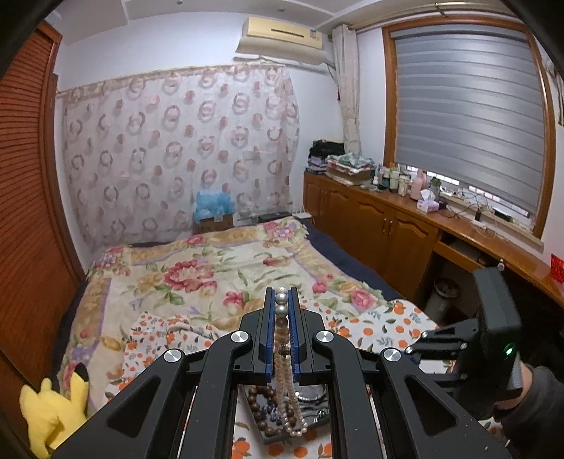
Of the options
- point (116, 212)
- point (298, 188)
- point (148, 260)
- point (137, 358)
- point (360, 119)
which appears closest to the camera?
point (137, 358)

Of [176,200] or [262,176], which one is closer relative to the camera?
[176,200]

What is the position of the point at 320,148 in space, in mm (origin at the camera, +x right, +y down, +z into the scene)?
(386, -909, 1992)

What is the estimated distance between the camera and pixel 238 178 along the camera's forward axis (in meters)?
1.98

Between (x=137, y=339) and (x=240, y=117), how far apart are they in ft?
6.13

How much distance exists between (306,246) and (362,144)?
1350 millimetres

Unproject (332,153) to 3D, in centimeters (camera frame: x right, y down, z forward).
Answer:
(49.9, -85.2, 196.9)

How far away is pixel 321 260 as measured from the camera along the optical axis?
3.790 feet

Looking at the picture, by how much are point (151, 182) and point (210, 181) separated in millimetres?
554

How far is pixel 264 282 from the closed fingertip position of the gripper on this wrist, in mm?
857

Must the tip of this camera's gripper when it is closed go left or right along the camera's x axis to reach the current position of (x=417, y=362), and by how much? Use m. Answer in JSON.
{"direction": "right", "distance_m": 0.134}

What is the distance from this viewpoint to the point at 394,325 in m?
0.40

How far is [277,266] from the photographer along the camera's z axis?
109.7cm

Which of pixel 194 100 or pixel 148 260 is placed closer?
pixel 148 260

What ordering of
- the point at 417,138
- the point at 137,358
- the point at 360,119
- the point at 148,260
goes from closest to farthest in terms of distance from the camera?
the point at 137,358
the point at 148,260
the point at 417,138
the point at 360,119

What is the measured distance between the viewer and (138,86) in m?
1.18

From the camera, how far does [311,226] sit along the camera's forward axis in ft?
4.99

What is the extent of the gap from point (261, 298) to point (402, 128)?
1816mm

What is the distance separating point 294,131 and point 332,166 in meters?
0.57

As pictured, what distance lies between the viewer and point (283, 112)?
1.85 m

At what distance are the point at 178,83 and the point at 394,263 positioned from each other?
7.484ft

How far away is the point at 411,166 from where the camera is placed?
1587 millimetres

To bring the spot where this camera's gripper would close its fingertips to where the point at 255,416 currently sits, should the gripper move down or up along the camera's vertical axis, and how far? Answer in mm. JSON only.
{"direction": "down", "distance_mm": 215}

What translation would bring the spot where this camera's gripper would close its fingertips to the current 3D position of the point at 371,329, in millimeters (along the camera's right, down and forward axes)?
(183, 147, 260)

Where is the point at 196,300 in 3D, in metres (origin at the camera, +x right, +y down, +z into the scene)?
(-0.362, 0.253, 0.841)

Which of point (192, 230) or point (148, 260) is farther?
point (192, 230)

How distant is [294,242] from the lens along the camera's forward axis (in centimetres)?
132.4
